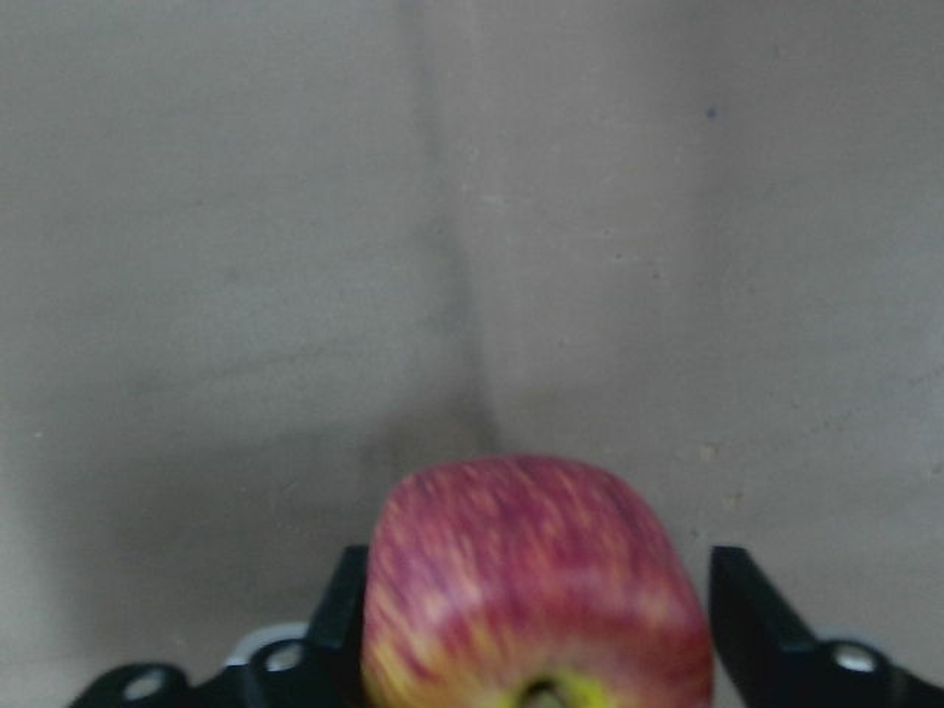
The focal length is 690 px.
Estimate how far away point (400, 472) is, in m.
0.166
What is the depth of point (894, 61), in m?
0.149
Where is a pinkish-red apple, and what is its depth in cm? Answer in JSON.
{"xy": [525, 578], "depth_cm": 10.6}
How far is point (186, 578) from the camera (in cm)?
17.1
